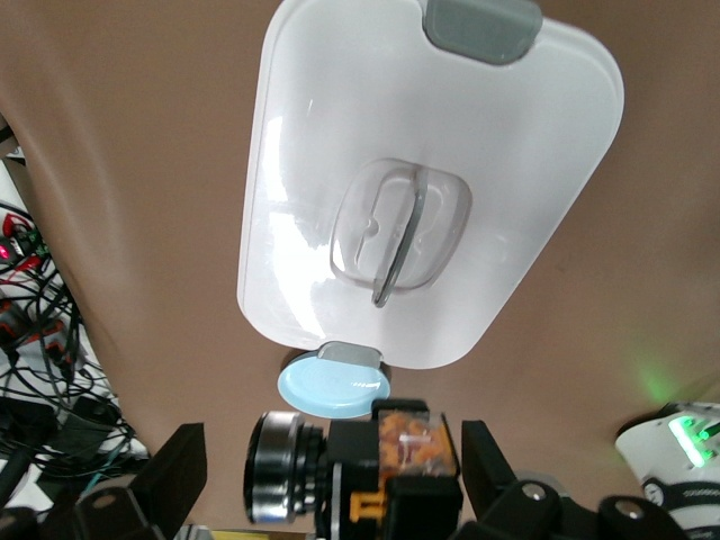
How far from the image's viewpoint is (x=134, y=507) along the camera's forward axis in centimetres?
10.2

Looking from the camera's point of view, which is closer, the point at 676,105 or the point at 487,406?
the point at 676,105

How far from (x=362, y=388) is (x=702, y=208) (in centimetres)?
53.3

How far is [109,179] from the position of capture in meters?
0.491

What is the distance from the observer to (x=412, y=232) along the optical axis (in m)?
0.295

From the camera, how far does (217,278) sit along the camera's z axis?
0.586 metres

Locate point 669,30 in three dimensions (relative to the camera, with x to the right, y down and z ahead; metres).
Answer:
(0.272, -0.213, 0.382)

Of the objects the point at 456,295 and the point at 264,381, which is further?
the point at 264,381

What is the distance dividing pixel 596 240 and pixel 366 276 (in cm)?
32.3

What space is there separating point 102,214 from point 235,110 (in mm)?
225

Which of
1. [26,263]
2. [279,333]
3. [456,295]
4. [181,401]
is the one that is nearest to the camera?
[456,295]

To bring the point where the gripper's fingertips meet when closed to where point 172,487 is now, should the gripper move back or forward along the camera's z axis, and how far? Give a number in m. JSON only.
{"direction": "back", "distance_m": 0.041}

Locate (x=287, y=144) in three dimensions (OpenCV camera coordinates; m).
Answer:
(-0.051, -0.086, 0.294)

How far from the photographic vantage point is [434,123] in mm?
280

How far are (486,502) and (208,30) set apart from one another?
42.6cm

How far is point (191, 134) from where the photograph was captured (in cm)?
45.4

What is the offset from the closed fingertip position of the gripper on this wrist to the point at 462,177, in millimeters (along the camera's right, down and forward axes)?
(81, -126, 142)

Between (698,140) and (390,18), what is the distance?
390 mm

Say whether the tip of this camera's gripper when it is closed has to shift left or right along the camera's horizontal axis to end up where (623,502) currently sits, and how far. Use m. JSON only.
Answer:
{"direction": "right", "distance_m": 0.070}

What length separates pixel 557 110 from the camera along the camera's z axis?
0.272 meters

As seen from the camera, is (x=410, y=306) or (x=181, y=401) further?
(x=181, y=401)

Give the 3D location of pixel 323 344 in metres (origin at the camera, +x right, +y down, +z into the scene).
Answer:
(-0.038, 0.072, 0.430)

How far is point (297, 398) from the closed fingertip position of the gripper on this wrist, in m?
0.608

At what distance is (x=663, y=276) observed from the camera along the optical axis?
22.03 inches

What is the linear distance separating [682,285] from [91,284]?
0.799 metres

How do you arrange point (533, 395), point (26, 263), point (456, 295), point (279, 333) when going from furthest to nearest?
point (533, 395), point (26, 263), point (279, 333), point (456, 295)

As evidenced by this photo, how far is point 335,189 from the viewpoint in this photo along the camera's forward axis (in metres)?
0.317
